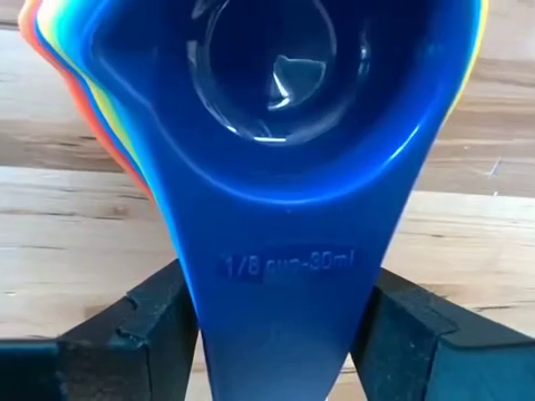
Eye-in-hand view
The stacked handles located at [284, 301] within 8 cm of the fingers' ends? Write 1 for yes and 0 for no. 1
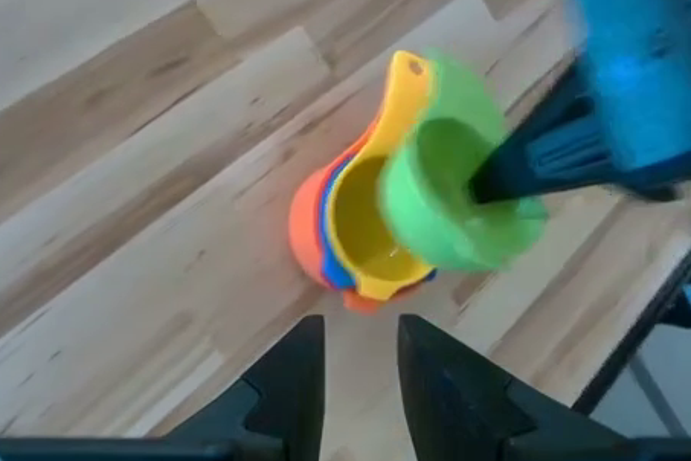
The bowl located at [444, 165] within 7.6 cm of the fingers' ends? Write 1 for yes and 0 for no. 0
